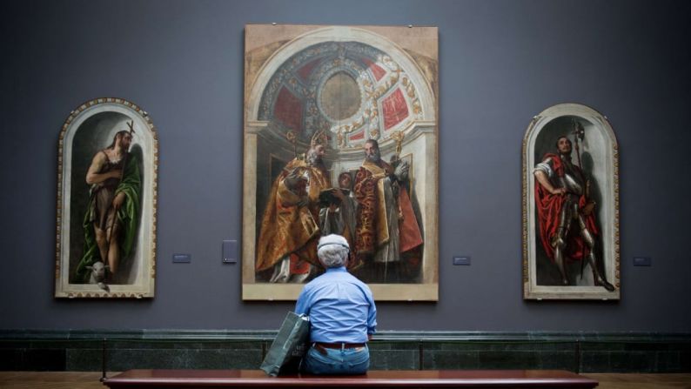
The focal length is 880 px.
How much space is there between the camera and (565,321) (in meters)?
13.3

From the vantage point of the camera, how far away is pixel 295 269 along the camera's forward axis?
42.9 feet

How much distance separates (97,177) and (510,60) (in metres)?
6.51

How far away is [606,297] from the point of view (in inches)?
522

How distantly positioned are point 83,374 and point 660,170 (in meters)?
9.14

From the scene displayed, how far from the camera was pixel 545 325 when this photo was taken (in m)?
13.3

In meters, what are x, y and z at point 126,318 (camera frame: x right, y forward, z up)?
(-3.24, 13.06, -1.84)

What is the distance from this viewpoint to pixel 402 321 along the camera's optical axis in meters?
13.2

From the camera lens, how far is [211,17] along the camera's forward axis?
44.2 ft

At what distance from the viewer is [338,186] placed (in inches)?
520

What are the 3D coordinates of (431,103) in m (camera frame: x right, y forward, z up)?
(1.29, 13.29, 1.37)

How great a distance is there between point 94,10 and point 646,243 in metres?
9.12

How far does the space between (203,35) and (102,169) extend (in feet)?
8.30

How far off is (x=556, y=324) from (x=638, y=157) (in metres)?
2.86

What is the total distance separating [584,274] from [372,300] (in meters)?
6.13

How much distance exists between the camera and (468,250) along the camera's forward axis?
13.3 m

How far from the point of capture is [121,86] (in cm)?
1335

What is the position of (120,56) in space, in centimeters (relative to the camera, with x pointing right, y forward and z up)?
(-341, 1339, 210)
